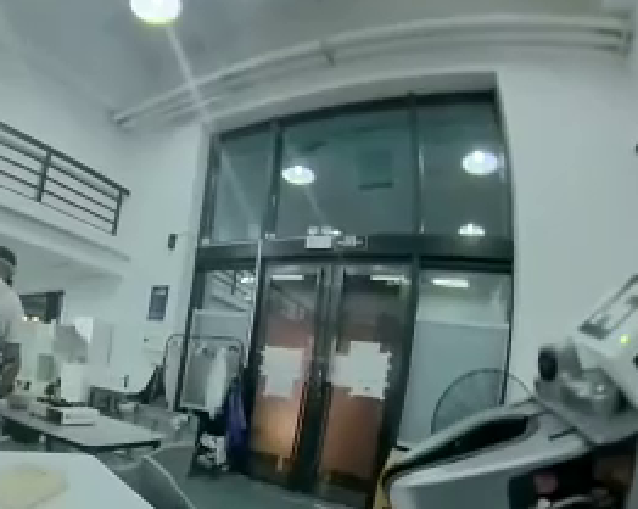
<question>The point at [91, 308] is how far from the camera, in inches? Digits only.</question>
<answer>169.0</answer>
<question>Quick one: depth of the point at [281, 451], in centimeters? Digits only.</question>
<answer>341.0</answer>
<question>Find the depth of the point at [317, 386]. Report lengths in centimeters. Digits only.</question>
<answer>362.0</answer>
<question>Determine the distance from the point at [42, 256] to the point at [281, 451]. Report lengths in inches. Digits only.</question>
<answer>139.7</answer>
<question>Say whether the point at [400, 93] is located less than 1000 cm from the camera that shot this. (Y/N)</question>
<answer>Y</answer>
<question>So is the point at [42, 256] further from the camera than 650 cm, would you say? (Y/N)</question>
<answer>N</answer>
